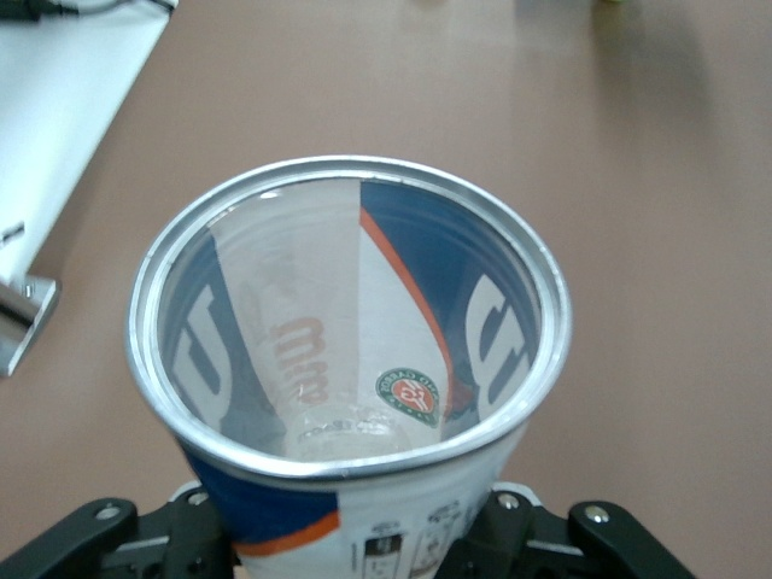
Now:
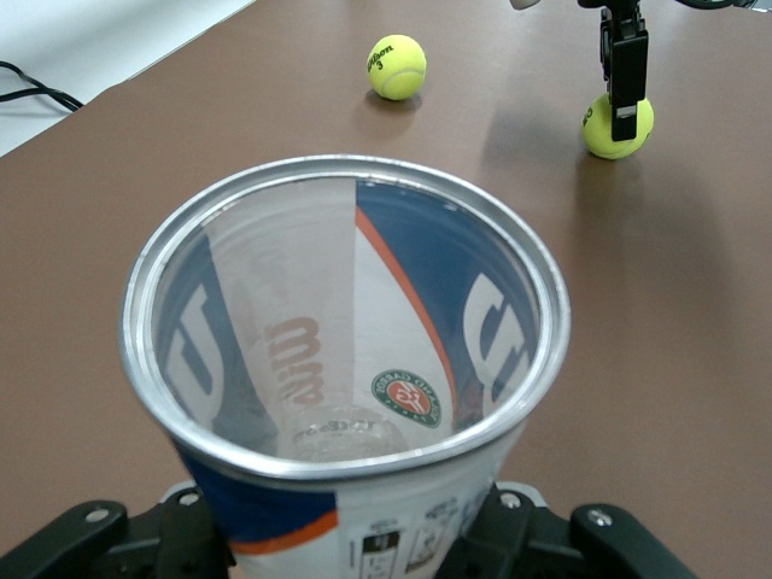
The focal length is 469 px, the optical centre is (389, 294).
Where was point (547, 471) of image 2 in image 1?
[605, 222]
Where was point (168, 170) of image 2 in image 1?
[281, 58]
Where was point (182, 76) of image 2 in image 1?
out of view
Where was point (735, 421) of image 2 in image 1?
[709, 181]
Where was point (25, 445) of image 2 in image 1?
hidden
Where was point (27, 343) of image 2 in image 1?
hidden
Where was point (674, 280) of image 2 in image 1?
[670, 95]
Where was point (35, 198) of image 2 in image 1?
[195, 96]
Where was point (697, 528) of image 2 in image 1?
[689, 239]
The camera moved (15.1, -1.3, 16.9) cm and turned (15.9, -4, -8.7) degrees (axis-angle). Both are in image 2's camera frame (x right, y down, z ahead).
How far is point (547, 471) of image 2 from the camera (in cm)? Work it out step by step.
In image 1: (605, 222)
Lens distortion: small
Corrected for the turn = (605, 222) rotated by (-15.9, 4, 8.7) degrees = (646, 390)
Disparity in x = 646 - 547 = 99 px
Pixels from centre = 646 - 389 = 257 px
Depth = (focal length * move right - pixels from centre * move ahead) / disparity = (469 * 15.1 - 257 * 16.9) / 99 = (7081.9 - 4343.3) / 99 = 2738.6 / 99 = 27.7 cm
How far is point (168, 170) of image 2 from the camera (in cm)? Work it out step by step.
In image 1: (281, 58)
Lens distortion: small
Corrected for the turn = (281, 58) rotated by (-15.9, 4, 8.7) degrees = (347, 196)
Disparity in x = 347 - 168 = 179 px
Pixels from centre = 347 - 389 = -42 px
Depth = (focal length * move right - pixels from centre * move ahead) / disparity = (469 * 15.1 - (-42) * 16.9) / 179 = (7081.9 - (-709.8)) / 179 = 7791.7 / 179 = 43.5 cm
